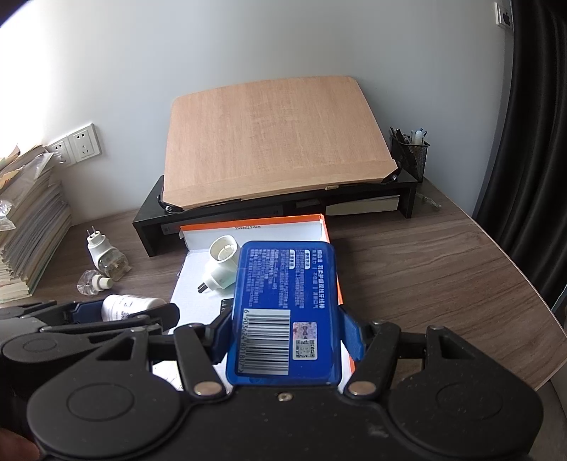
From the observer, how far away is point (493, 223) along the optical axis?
681mm

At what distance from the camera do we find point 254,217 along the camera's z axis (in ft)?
1.49

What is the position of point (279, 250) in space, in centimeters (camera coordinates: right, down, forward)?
(-0.3, 0.1, 14.6)

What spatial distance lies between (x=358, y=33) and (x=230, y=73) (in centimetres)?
29.5

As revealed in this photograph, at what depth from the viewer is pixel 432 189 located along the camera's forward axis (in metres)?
0.54

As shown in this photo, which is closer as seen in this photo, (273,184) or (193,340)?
(193,340)

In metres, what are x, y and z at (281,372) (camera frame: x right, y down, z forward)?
(-0.001, 0.054, 0.108)

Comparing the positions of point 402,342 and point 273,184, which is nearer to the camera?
point 402,342

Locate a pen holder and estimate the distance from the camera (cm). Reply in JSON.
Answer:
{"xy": [409, 153], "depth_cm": 52.3}

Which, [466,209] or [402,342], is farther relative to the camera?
[466,209]

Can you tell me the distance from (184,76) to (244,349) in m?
0.56

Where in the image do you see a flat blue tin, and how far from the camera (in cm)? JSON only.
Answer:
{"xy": [284, 309], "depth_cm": 12.6}

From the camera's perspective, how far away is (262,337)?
0.12 m

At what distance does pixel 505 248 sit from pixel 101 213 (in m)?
1.21

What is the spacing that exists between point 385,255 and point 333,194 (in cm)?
12.6

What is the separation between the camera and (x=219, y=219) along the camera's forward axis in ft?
1.38

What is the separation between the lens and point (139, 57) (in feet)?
1.28

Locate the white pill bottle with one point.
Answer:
(129, 307)

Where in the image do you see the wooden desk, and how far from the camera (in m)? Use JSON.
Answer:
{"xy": [443, 270], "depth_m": 0.351}

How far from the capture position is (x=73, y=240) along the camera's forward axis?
0.52m

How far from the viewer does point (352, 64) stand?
461mm
